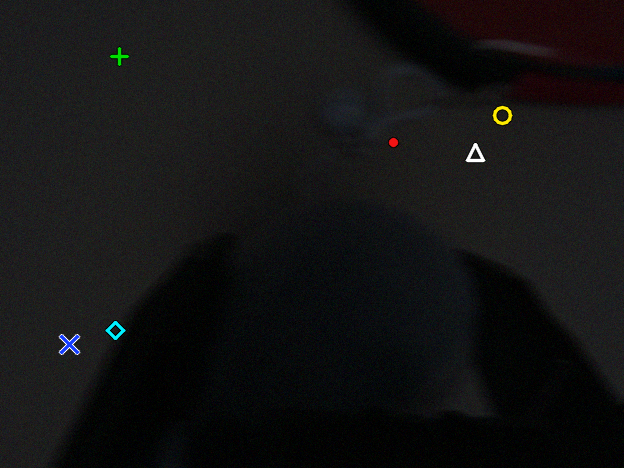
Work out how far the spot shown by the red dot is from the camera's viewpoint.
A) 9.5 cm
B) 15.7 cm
B)
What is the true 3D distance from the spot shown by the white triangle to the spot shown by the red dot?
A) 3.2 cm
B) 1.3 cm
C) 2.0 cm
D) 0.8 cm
A)
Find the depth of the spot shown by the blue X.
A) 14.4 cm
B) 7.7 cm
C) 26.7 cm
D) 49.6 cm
A)
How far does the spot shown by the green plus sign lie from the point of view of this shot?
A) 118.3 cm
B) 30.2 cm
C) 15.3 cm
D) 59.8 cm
C)
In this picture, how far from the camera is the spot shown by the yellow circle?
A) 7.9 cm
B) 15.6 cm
B)
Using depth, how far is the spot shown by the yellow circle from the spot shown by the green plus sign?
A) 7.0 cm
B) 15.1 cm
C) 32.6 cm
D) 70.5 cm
B)
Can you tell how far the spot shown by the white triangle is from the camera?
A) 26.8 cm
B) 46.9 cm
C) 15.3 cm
C)
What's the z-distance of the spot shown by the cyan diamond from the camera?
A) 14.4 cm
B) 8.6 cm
A)
